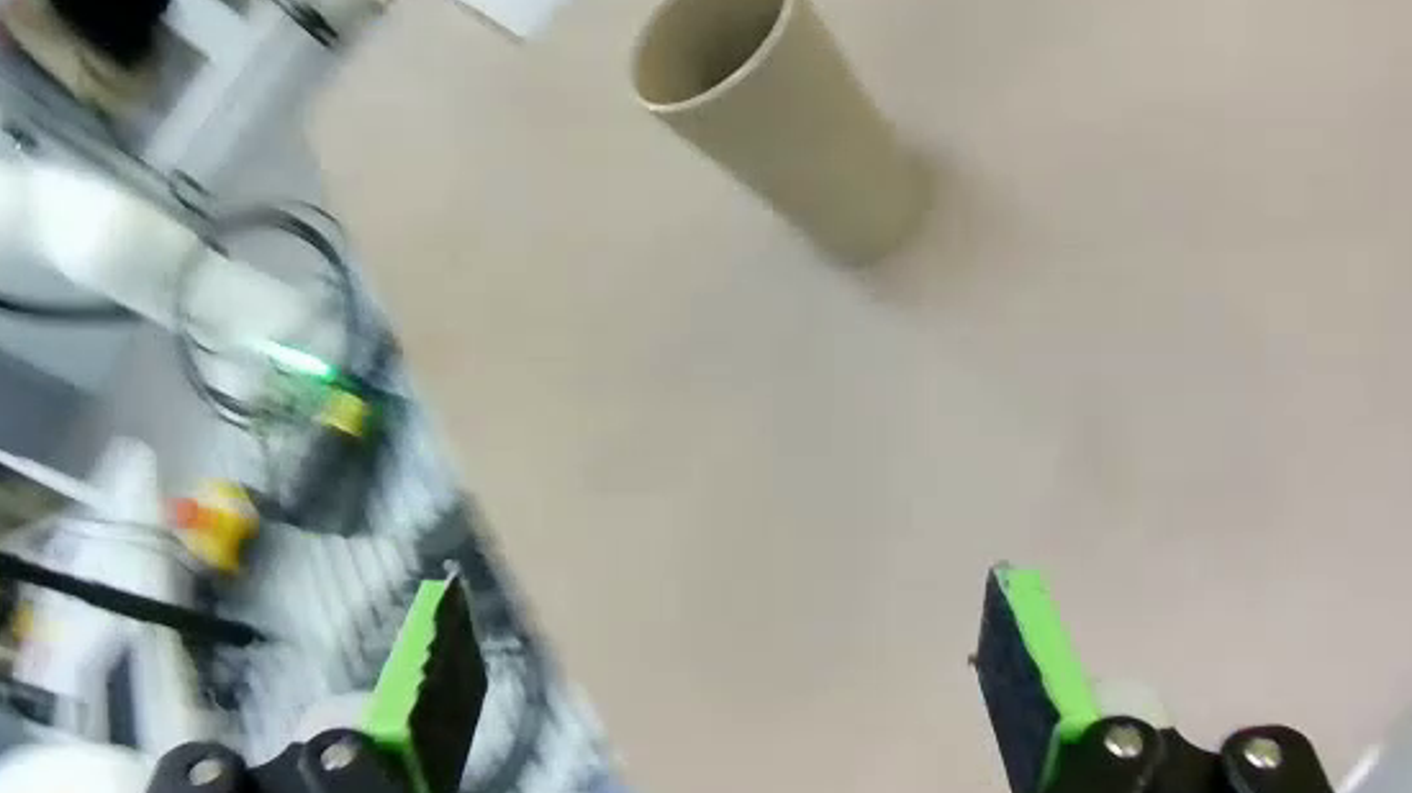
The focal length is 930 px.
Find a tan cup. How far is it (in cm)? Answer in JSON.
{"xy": [771, 101], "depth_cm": 37.1}
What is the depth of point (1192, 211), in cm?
39.1
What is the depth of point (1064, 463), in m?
0.379
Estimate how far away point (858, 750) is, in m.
0.370
